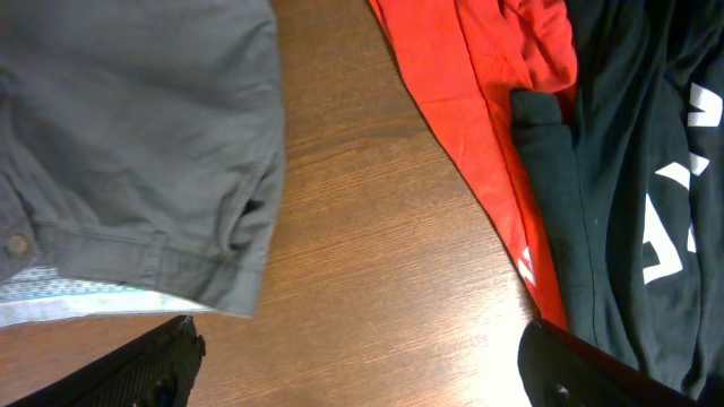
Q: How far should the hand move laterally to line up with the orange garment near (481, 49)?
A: About 4 inches to the right, I think.
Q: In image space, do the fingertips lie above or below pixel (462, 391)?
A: The fingertips appear above pixel (462, 391) in the picture.
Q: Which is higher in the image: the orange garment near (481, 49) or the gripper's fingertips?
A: In the image, the orange garment near (481, 49) appears higher than the gripper's fingertips.
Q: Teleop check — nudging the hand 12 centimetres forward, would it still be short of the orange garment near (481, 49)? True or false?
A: True.
